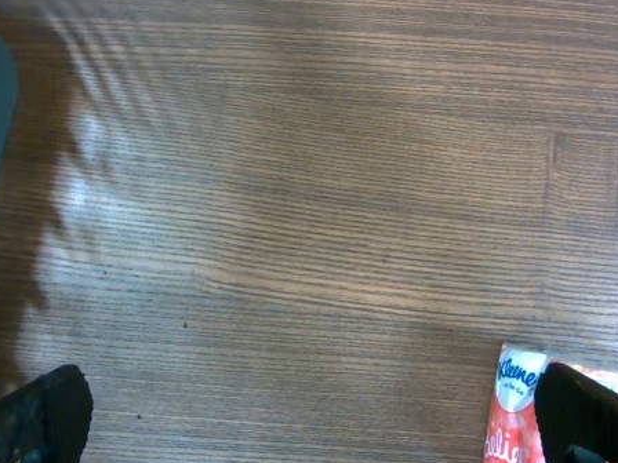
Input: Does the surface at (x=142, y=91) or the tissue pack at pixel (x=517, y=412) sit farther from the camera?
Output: The surface at (x=142, y=91).
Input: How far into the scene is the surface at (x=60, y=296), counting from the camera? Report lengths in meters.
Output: 0.210 meters.
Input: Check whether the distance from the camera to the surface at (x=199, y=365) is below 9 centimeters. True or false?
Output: False.
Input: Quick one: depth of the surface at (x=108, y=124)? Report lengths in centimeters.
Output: 22.2 centimeters.
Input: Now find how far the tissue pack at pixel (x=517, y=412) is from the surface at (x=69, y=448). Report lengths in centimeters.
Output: 15.8 centimeters.
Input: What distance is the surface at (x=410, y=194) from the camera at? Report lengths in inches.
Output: 8.5 inches.
